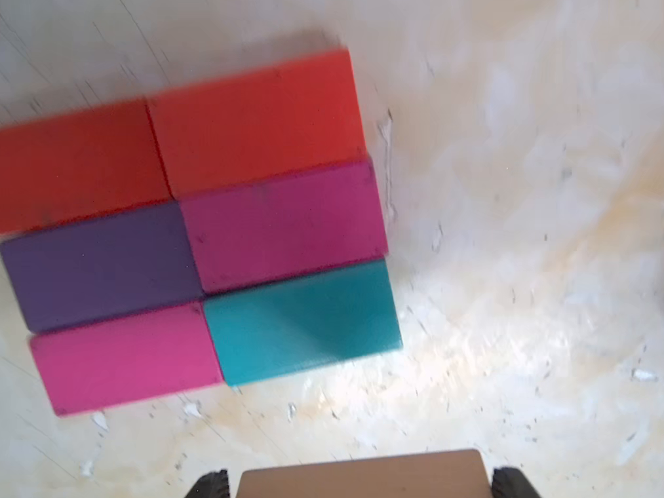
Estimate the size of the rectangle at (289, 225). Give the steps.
Physical size ≈ 6.0 cm
Edges: (191, 247), (381, 206)
Size in pixels = sqrt((381 - 191)^2 + (247 - 206)^2) = 194 px
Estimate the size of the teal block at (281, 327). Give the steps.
Physical size ≈ 6.0 cm
Edges: (214, 343), (393, 303)
Size in pixels = sqrt((393 - 214)^2 + (343 - 303)^2) = 183 px
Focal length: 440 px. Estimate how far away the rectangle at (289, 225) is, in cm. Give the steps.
Depth = focal length * physical size / size in pixels = 440 * 6.0 / 194 = 13.6 cm
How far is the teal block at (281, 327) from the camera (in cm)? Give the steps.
Depth = focal length * physical size / size in pixels = 440 * 6.0 / 183 = 14.4 cm
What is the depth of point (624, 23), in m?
0.135
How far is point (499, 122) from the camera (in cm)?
14.2
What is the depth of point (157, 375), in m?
0.146
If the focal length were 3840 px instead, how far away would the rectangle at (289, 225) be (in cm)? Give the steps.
Depth = focal length * physical size / size in pixels = 3840 * 6.0 / 194 = 118.8 cm
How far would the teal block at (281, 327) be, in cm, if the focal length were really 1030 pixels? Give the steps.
Depth = focal length * physical size / size in pixels = 1030 * 6.0 / 183 = 33.8 cm
